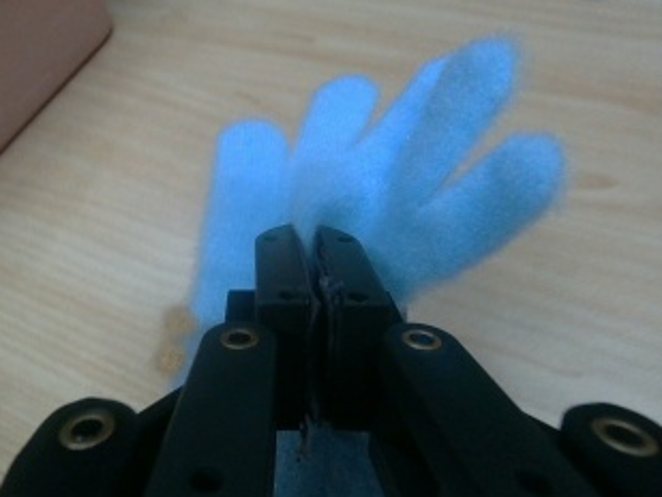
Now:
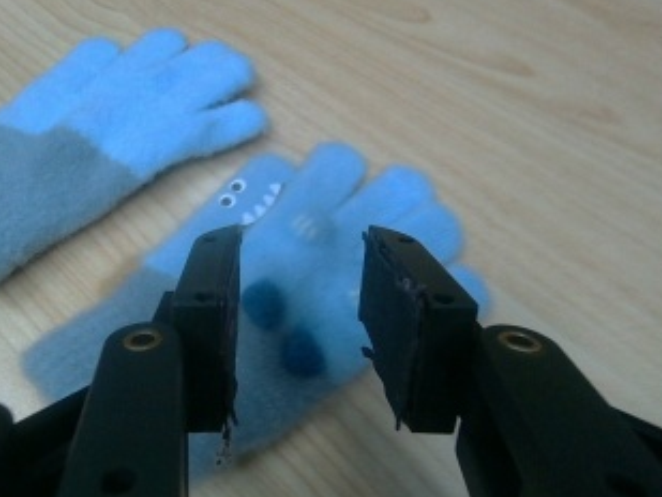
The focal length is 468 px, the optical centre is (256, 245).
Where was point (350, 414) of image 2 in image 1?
out of view
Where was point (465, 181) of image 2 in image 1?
[623, 317]
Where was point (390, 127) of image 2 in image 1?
[525, 282]
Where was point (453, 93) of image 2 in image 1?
[557, 226]
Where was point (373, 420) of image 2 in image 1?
out of view
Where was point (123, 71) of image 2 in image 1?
hidden
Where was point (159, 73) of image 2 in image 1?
hidden
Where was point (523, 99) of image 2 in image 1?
[621, 212]
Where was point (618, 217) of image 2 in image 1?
out of view
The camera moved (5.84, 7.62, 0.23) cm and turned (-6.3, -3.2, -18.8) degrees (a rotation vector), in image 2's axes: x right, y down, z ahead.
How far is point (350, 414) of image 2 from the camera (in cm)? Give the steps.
Match in image 1: out of view, so can't triangulate
Estimated depth ≈ 13.2 cm
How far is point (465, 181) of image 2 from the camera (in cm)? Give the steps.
Match in image 1: (623, 317)
Lens distortion: small
Without the rotation = (623, 317) rotated by (6.3, 3.2, 18.8) degrees = (621, 388)
Shift in y = 388 - 181 = 207 px
Pixels from centre = 388 - 245 = 143 px
Depth = (focal length · move down - pixels from centre · move ahead) / shift = (468 · 7.62 - 143 · 0.23) / 207 = (3566.16 - 32.89) / 207 = 3533.27 / 207 = 17.1 cm
